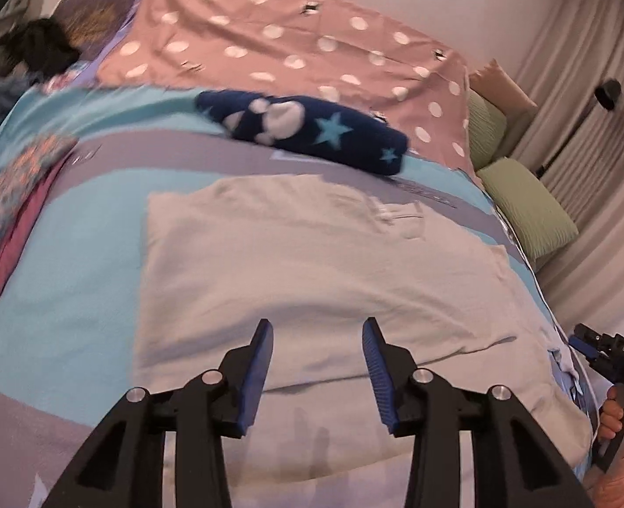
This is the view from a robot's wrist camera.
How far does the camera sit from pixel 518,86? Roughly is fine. 35 in
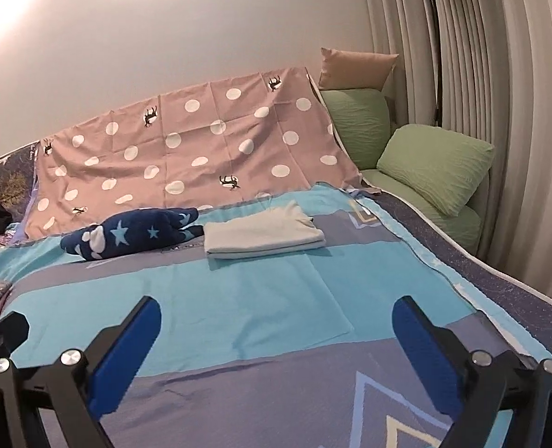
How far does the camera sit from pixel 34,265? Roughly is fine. 25 in
